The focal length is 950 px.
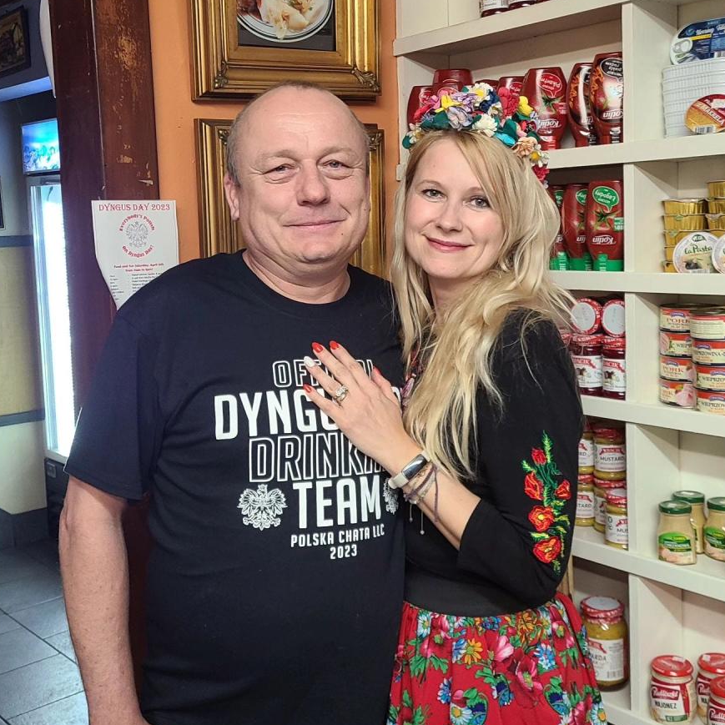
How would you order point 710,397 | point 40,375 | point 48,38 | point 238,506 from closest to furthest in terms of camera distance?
1. point 238,506
2. point 710,397
3. point 48,38
4. point 40,375

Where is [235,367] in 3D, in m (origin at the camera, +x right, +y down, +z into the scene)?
(-0.19, 0.01, 1.41)

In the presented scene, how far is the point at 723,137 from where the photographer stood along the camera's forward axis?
171 centimetres

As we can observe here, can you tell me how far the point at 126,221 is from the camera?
1.86 m

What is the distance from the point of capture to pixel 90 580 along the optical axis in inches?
54.2

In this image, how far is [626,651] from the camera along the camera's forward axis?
7.04ft

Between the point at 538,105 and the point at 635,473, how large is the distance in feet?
2.68

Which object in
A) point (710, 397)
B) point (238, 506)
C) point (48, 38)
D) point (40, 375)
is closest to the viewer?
point (238, 506)

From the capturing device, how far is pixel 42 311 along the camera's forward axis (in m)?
4.86

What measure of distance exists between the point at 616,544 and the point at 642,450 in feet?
0.71

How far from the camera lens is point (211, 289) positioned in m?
1.45

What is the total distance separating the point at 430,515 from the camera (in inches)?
54.4

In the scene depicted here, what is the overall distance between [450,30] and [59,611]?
306 cm

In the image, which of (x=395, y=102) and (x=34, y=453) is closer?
(x=395, y=102)

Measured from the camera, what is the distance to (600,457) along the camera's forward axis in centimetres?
207

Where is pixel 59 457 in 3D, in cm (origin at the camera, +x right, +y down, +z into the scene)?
(-156, 49, 487)

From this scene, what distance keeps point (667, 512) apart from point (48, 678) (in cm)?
250

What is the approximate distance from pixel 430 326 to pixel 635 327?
1.77ft

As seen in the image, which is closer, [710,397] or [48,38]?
[710,397]

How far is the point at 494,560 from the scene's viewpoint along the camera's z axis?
134 centimetres

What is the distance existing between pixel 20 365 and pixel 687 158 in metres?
3.94

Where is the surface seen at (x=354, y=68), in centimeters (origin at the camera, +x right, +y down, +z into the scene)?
(-2, -69, 220)

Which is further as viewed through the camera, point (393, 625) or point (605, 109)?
point (605, 109)
